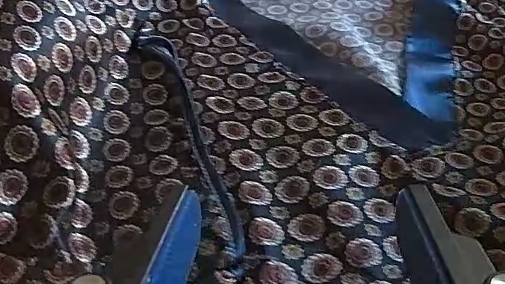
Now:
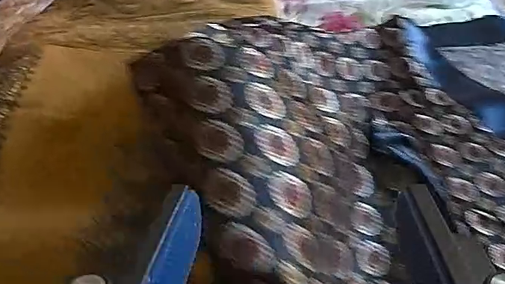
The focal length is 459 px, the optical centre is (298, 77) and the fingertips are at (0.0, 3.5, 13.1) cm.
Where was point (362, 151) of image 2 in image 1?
[124, 52]
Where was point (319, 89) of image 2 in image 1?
[104, 14]
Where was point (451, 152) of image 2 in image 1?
[211, 58]
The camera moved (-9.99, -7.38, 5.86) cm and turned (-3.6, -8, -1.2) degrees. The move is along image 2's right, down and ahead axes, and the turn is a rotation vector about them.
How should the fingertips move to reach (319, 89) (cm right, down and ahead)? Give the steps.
In image 1: (104, 14)
Lens distortion: too large to triangulate
Estimated depth ≈ 21.8 cm
Right of the camera = (x − centre x) × depth ÷ focal length = (319 − 298) × 21.8 ÷ 459 = 1.0 cm
Down from the camera = (y − centre y) × depth ÷ focal length = (89 − 77) × 21.8 ÷ 459 = 0.6 cm
From the fingertips = (right, down, depth) − fingertips = (1.0, 0.6, 21.8) − (0.0, 3.5, 13.1) = (1.0, -2.9, 8.7) cm
Between the fingers? no
